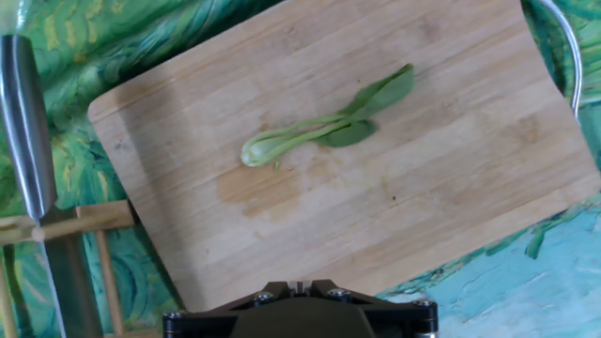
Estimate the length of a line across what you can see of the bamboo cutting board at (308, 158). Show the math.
Real size ≈ 32.5 cm
Opposite edges: (148, 232), (537, 53)
Apparent size = √((537 − 148)² + (232 − 53)²) = 428 px
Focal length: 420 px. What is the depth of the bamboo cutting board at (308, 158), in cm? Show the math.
Distance = focal length × real size / apparent size = 420 × 32.5 / 428 = 31.9 cm
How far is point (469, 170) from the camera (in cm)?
32.1
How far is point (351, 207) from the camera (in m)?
0.327
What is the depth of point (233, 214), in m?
0.333
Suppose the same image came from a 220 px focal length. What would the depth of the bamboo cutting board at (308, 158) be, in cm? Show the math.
Distance = focal length × real size / apparent size = 220 × 32.5 / 428 = 16.7 cm
